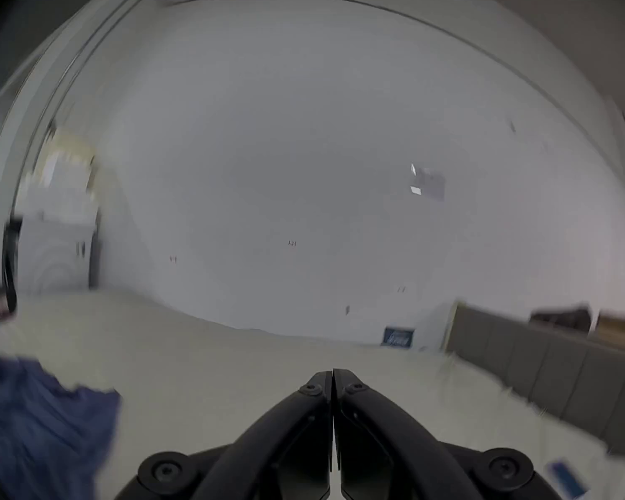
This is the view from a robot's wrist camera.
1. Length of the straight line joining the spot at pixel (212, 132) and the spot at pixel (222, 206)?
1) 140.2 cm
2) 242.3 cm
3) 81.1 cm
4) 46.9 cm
4
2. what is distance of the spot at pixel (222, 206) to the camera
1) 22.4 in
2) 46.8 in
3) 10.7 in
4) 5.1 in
2
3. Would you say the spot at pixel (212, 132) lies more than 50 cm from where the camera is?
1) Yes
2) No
1
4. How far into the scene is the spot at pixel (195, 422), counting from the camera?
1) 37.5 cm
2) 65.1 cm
1
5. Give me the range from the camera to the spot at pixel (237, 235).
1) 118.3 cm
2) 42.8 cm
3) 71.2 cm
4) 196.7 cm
1
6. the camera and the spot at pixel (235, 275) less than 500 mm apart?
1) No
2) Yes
1
